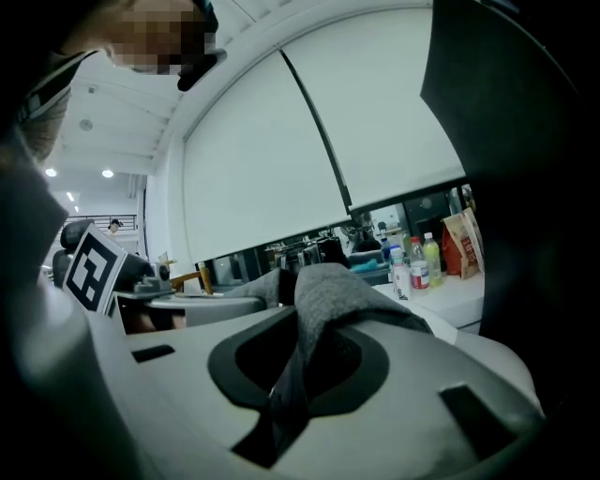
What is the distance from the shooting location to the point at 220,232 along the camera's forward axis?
104.4 cm

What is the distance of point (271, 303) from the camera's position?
140mm

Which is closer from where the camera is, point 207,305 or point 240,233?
point 207,305

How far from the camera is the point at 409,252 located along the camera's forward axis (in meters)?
0.76

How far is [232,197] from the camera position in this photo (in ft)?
3.10

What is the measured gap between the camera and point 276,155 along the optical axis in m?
0.75

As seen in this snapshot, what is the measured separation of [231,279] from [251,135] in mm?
1584

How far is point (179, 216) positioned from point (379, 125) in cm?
200.5

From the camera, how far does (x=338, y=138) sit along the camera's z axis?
59.1 cm

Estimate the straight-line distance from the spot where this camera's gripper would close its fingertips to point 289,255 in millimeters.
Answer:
538

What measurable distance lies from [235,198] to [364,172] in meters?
0.83

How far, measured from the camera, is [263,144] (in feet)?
2.59

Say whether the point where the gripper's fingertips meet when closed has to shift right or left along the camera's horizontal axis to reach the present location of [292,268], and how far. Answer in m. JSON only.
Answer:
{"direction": "left", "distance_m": 0.035}

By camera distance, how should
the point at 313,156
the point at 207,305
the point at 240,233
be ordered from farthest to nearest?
the point at 240,233
the point at 313,156
the point at 207,305

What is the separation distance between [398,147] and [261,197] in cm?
75.9

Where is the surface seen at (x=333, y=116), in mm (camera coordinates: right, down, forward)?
(166, -623, 587)

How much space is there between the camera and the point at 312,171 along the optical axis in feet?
2.17

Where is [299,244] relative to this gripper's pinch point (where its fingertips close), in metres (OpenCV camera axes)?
(0.000, -0.024, 0.544)

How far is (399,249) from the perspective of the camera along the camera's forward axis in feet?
1.44

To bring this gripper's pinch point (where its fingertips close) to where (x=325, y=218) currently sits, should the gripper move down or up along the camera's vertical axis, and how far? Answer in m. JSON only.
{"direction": "up", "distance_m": 0.142}

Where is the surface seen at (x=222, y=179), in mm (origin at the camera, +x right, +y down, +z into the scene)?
(-625, -467, 1001)

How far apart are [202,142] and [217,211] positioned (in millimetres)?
924

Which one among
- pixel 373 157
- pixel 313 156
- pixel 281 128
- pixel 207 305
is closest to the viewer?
pixel 207 305

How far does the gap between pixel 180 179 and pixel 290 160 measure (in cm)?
166.5

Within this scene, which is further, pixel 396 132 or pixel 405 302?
pixel 396 132

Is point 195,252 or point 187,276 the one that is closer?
point 187,276

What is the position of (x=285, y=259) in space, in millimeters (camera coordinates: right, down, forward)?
(-71, 97, 637)
